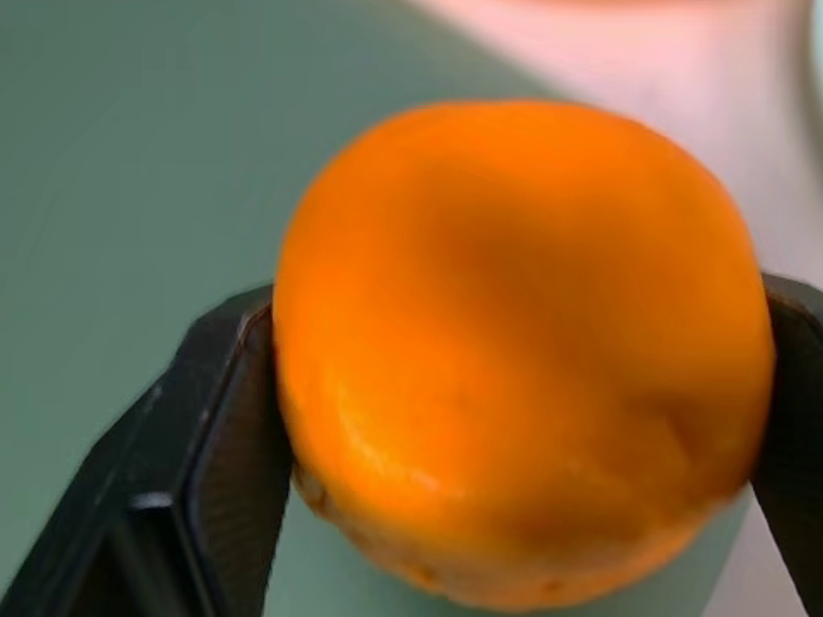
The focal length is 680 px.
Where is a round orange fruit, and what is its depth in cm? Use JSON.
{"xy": [520, 350], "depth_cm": 6.7}
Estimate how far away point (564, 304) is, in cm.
6.9
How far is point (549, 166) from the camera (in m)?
0.079
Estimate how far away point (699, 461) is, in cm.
6.7
